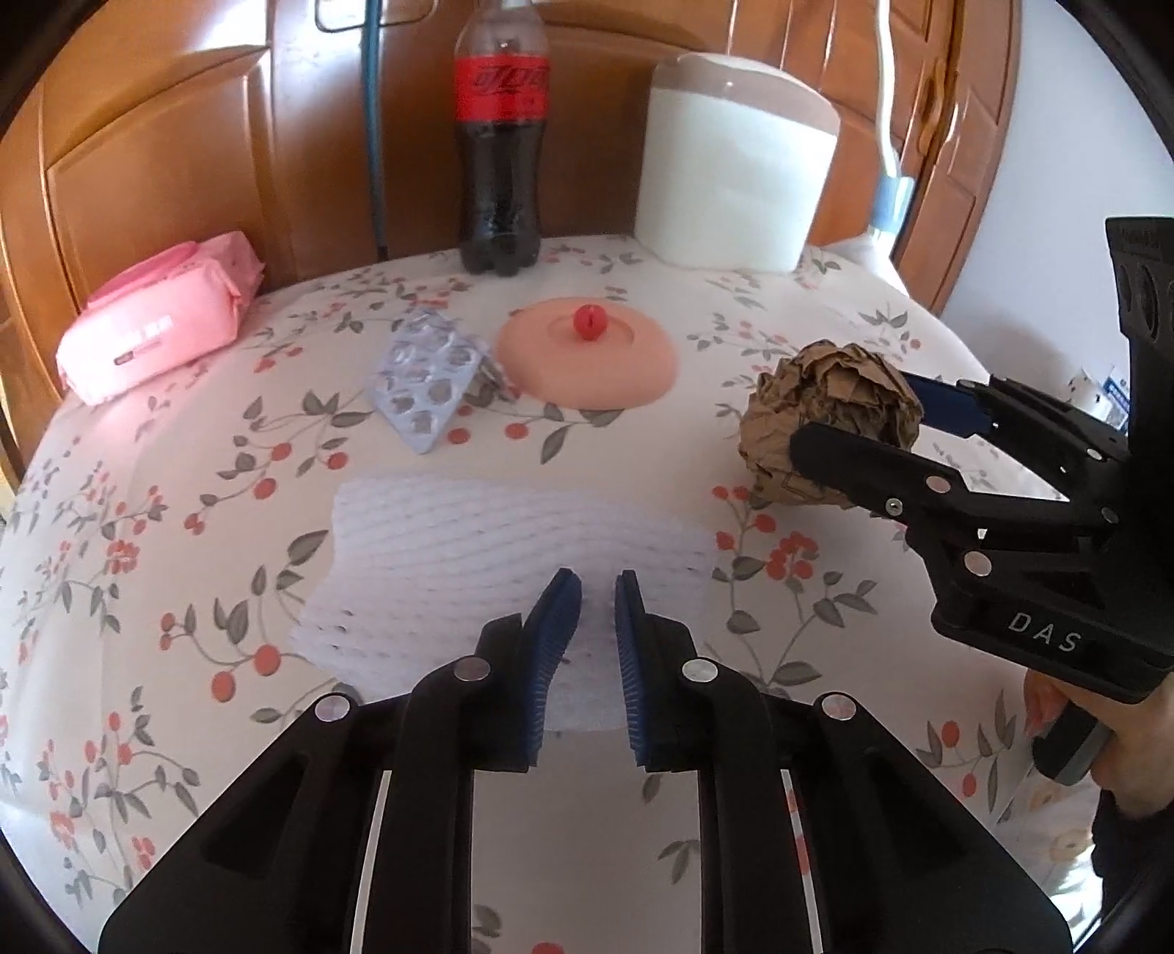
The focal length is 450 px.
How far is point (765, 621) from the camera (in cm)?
14.5
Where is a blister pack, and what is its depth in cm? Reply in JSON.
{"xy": [430, 381], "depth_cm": 18.1}
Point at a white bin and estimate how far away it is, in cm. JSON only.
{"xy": [734, 161], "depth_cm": 27.1}
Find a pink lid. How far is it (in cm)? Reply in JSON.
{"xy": [585, 362], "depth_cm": 21.7}
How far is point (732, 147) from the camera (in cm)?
26.1
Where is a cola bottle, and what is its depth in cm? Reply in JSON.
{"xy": [501, 139], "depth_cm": 22.4}
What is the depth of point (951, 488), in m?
0.08
